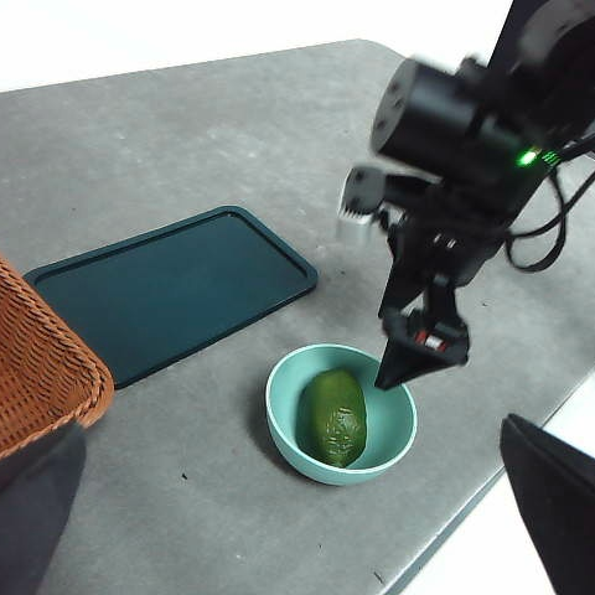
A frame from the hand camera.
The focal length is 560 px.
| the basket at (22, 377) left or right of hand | Left. |
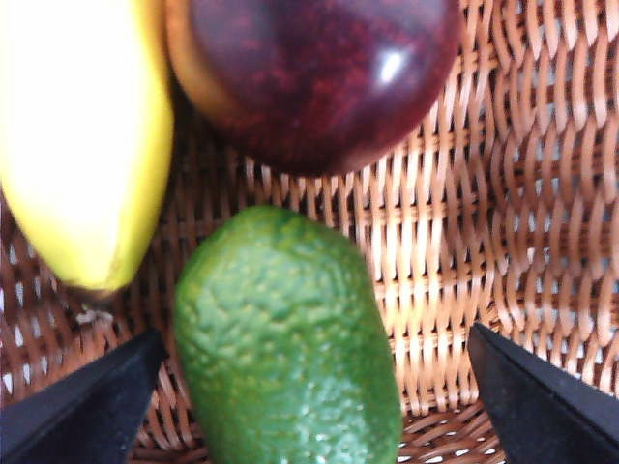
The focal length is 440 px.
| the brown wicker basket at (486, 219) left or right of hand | Right. |
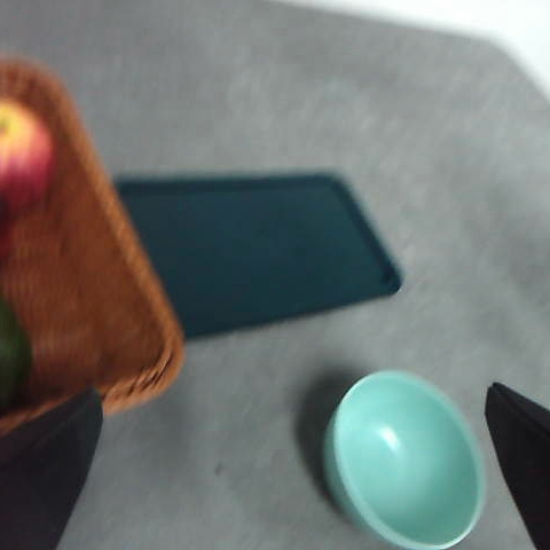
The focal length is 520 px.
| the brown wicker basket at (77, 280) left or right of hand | Left. |
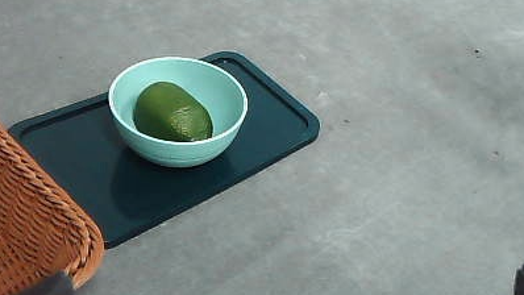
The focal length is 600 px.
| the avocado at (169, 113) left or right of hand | Left. |
